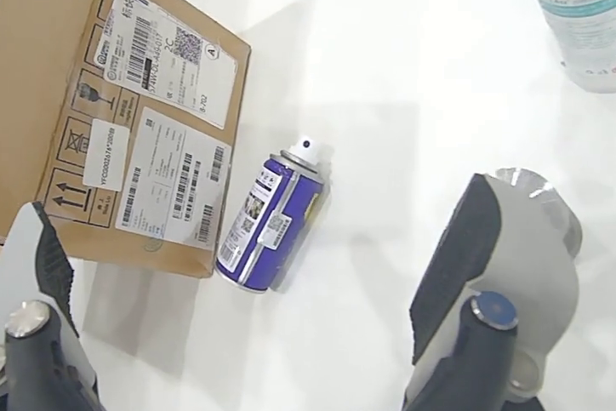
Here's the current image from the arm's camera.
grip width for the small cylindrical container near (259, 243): 0.045 m
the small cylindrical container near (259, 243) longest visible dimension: 0.111 m
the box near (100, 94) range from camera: 0.304 m
